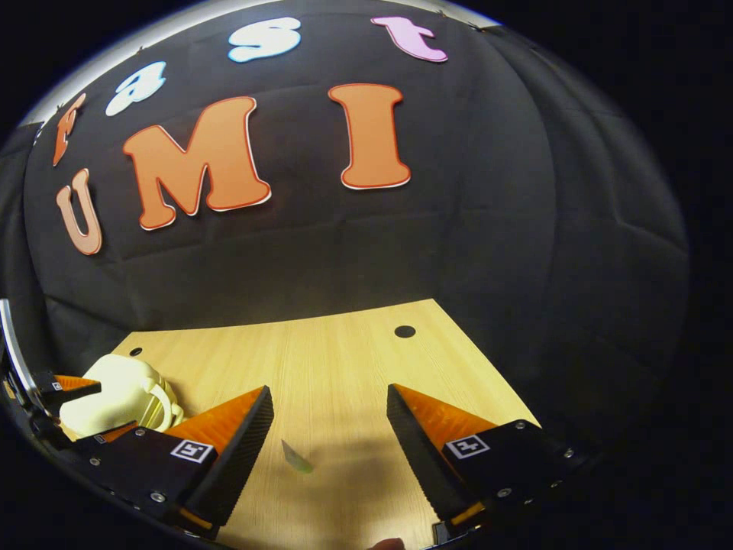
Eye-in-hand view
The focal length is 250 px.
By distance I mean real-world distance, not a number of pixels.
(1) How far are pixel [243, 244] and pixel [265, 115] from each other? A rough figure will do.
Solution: 35 centimetres
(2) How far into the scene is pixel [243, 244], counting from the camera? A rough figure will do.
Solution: 52 centimetres
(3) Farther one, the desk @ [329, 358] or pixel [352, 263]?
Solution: pixel [352, 263]
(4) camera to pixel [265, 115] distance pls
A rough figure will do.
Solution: 38 centimetres
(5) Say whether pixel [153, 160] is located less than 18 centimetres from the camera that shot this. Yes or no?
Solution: no
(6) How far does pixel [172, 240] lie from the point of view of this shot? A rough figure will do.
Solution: 47 centimetres
